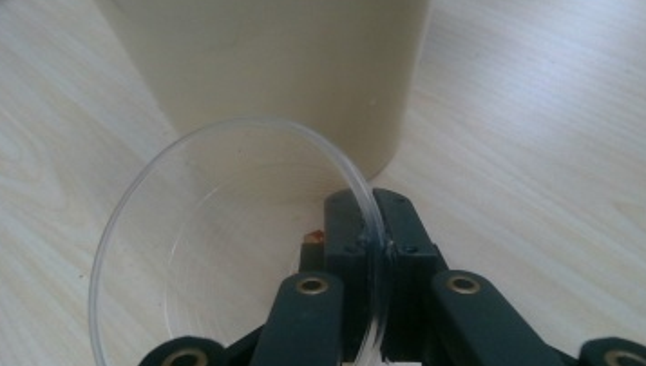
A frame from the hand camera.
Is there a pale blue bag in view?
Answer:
no
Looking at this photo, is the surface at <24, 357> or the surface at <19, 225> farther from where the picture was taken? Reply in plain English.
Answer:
The surface at <19, 225> is deeper.
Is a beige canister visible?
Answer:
yes
